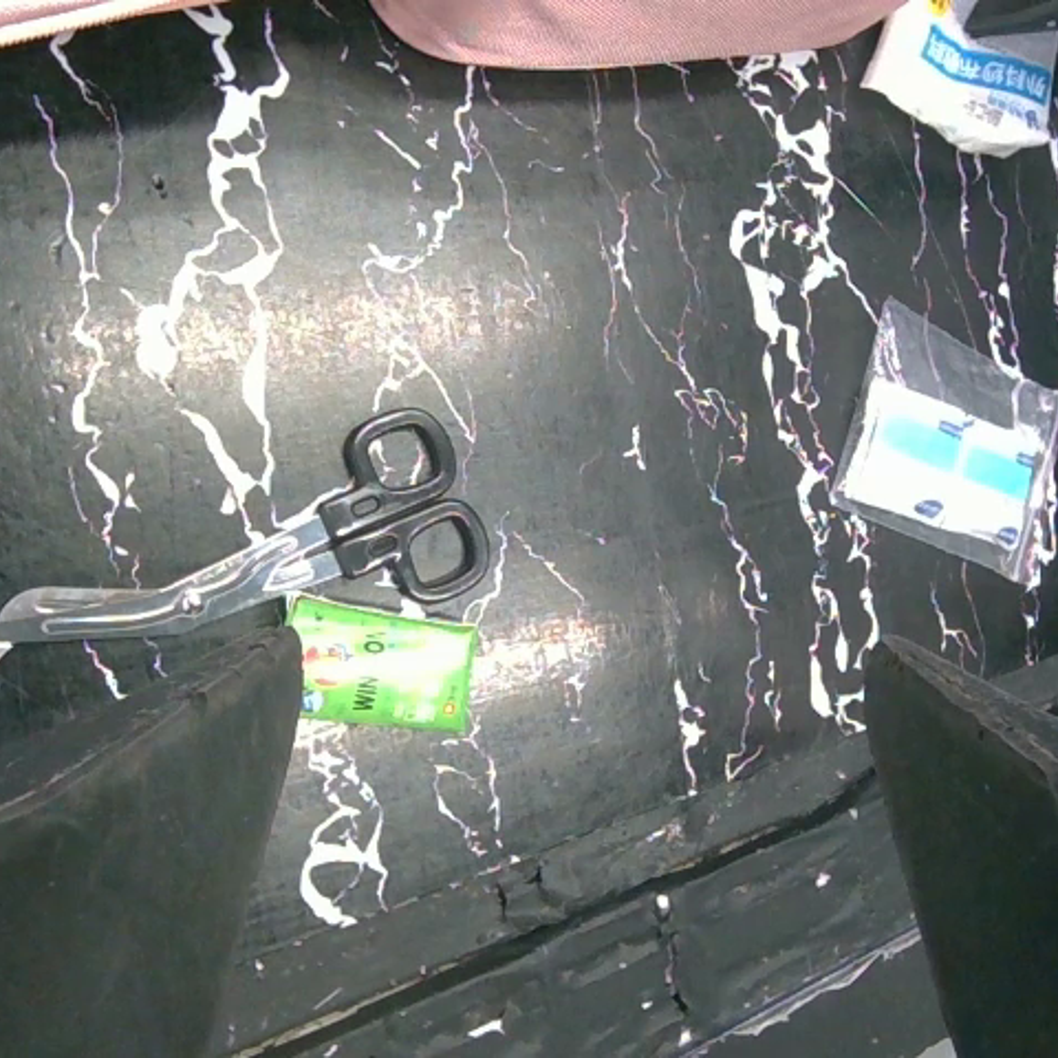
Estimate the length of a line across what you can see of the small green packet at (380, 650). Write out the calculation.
Actual size ≈ 3.4 cm
Endpoints: (372, 724), (385, 610)
Size in the image = sqrt((385 - 372)^2 + (724 - 610)^2) = 115 px
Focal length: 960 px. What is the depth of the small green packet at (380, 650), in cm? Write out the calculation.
Distance from the camera = focal length * actual size / size in the image = 960 * 3.4 / 115 = 28.4 cm
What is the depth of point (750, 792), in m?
0.374
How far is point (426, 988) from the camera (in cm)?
31.6
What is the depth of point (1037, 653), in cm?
45.4
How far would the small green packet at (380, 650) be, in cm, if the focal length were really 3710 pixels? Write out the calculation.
Distance from the camera = focal length * actual size / size in the image = 3710 * 3.4 / 115 = 109.7 cm
